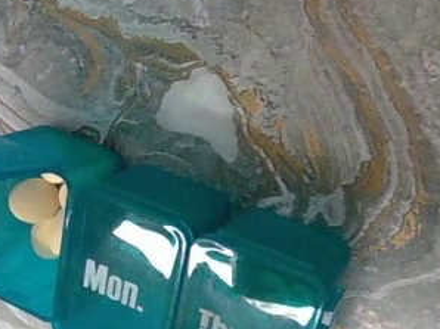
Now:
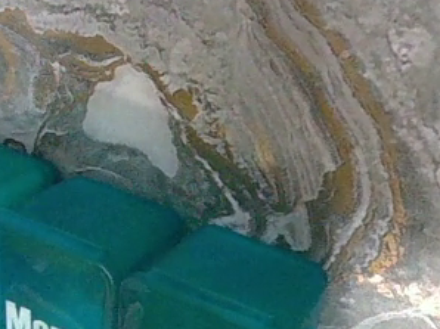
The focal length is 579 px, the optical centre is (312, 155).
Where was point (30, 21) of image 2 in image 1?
[121, 28]
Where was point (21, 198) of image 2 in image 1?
[103, 172]
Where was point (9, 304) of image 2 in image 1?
[89, 262]
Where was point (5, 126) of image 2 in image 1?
[83, 114]
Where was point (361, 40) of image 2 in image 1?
[399, 58]
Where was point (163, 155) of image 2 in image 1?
[224, 144]
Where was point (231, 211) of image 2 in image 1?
[279, 192]
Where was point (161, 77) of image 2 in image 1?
[231, 79]
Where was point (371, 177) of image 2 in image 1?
[399, 166]
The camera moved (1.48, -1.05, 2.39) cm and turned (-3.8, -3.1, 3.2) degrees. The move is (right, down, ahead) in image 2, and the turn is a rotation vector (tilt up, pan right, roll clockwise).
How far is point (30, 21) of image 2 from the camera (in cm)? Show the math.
Same point in image 1: (121, 28)
Lens distortion: small
With the camera's turn undone = (121, 28) rotated by (3.8, 3.1, -3.2) degrees = (145, 0)
Disparity in x = 145 − 30 = 115 px
Pixels from centre = 145 − 312 = -167 px
Depth = (focal length × move right − pixels from centre × move ahead) ÷ disparity = (579 × 1.48 − (-167) × 2.39) ÷ 115 = (856.92 − (-399.13)) ÷ 115 = 1256.05 ÷ 115 = 10.9 cm
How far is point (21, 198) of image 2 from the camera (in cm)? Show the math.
Same point in image 1: (103, 172)
Lens distortion: small
With the camera's turn undone = (103, 172) rotated by (3.8, 3.1, -3.2) degrees = (138, 144)
Disparity in x = 138 − 21 = 117 px
Pixels from centre = 138 − 312 = -174 px
Depth = (focal length × move right − pixels from centre × move ahead) ÷ disparity = (579 × 1.48 − (-174) × 2.39) ÷ 117 = (856.92 − (-415.86)) ÷ 117 = 1272.78 ÷ 117 = 10.9 cm
